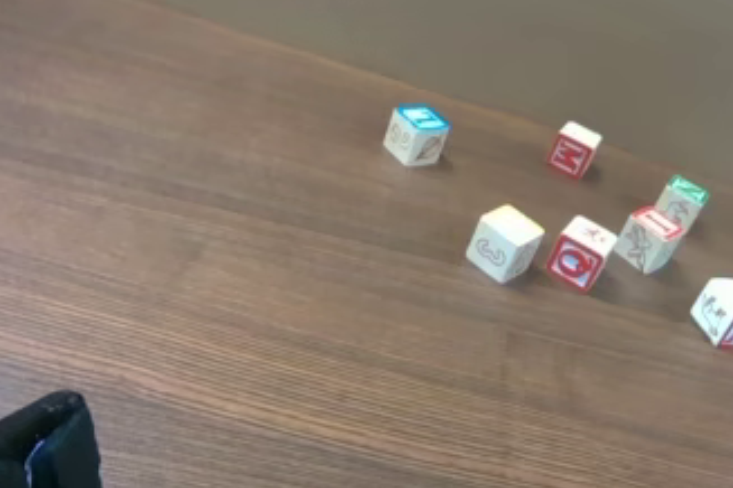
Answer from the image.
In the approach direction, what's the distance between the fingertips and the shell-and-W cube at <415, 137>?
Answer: 38.4 centimetres
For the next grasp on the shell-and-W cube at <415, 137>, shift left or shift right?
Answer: left
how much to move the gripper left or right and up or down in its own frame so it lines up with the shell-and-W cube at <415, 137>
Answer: left: 2.7 centimetres and down: 12.4 centimetres
